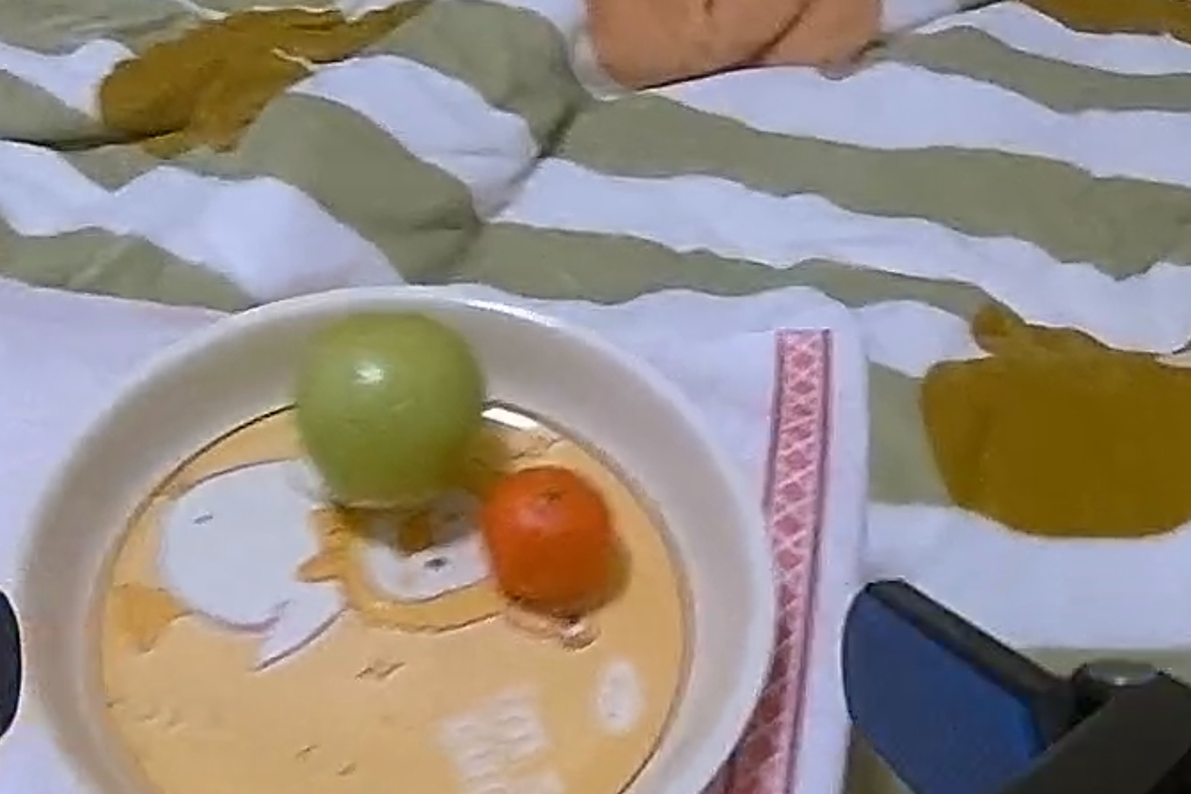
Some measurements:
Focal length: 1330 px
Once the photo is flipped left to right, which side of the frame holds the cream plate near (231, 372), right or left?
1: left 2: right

2: right

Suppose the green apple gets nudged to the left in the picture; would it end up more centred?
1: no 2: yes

1: no

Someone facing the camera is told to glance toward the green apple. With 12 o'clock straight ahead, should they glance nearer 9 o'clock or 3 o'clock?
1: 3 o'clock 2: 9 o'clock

1: 3 o'clock

